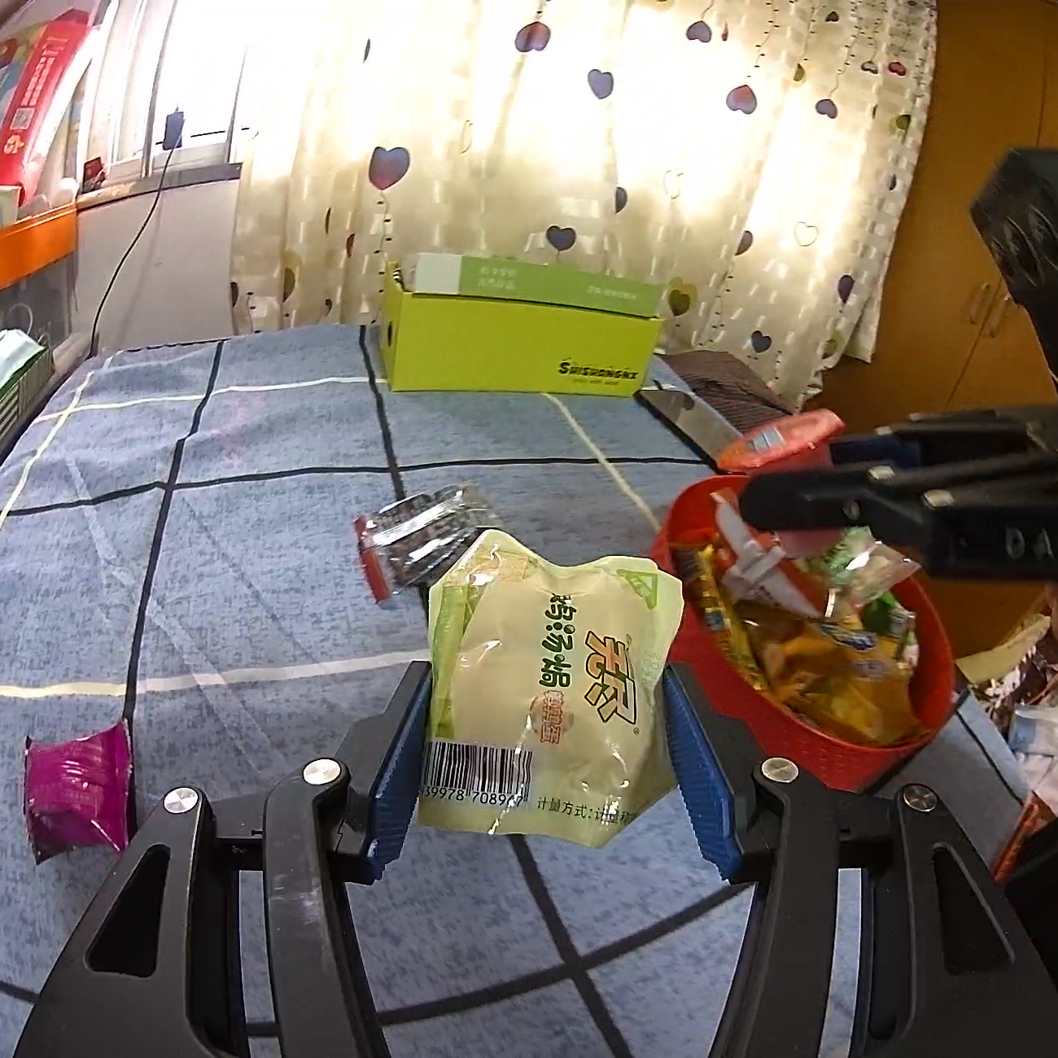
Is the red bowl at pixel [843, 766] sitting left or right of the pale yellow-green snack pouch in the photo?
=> right
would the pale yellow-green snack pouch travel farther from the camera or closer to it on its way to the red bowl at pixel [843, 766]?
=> farther
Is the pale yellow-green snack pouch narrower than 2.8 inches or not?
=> yes
